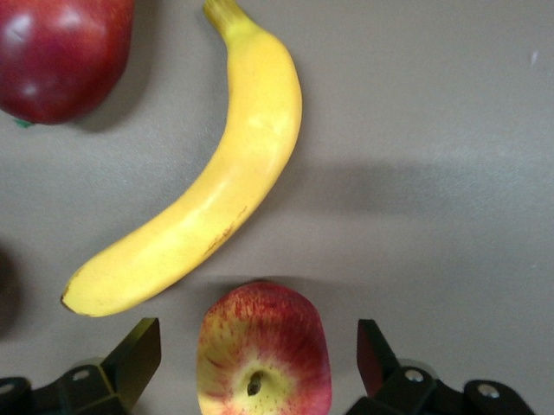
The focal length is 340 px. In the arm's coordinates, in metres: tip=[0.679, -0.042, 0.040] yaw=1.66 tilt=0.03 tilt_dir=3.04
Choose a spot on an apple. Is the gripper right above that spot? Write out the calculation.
Apple: pixel (264, 350)
Spot straight below the gripper: (258, 337)
Gap right in the picture ≈ 0.003 m
Gap up in the picture ≈ 0.003 m
Picture right, in the arm's axes = (cos(yaw), sin(yaw)) = (cos(1.66), sin(1.66)) = (-0.089, 0.996)
Picture up, in the arm's axes = (-sin(yaw), cos(yaw)) = (-0.996, -0.089)
Move = gap right × picture right + gap up × picture up = 0.003 × (-0.089, 0.996) + 0.003 × (-0.996, -0.089) = (-0.003, 0.003) m
New position = tip + move = (0.679, -0.042) + (-0.003, 0.003) = (0.676, -0.039) m
Length of the move = √((-0.003)² + 0.003²) = 0.004 m
Lined up (within 0.02 m)? 0.004 < 0.02, so yes
